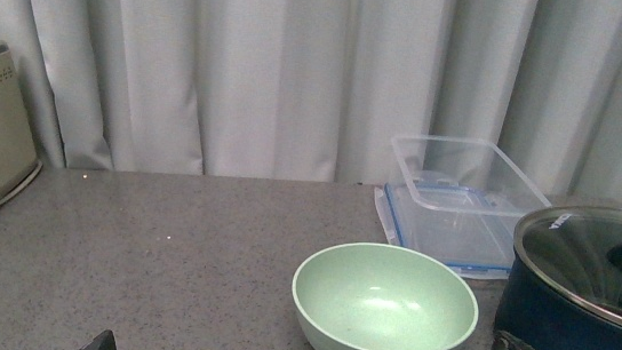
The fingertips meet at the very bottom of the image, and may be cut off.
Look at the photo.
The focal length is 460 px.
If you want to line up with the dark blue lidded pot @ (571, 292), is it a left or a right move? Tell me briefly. Right for the dark blue lidded pot.
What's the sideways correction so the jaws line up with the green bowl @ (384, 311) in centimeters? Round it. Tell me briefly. 10 centimetres to the right, approximately.
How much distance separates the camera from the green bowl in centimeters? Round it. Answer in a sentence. It's about 40 centimetres away.
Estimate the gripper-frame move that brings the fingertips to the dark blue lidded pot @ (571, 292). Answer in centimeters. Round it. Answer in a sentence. It's 19 centimetres to the right, 10 centimetres down and 16 centimetres forward in the gripper's frame.
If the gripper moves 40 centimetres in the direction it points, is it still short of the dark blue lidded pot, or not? nope
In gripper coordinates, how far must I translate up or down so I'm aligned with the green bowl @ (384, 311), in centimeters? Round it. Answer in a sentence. For the arm to point straight at the green bowl @ (384, 311), its up/down shift in the gripper frame is 18 centimetres down.
